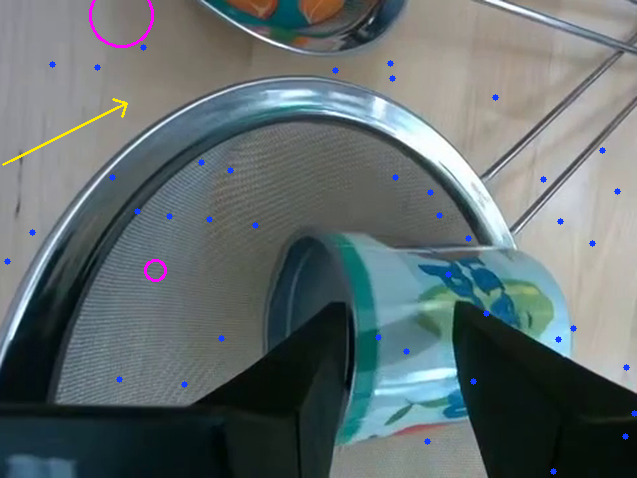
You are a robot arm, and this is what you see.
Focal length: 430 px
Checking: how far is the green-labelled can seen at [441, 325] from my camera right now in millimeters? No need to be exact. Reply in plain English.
Measured from the camera, the green-labelled can seen at [441, 325] is 110 millimetres away.
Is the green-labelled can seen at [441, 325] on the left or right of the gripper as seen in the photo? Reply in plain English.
From the hand's current position, the green-labelled can seen at [441, 325] is to the right.
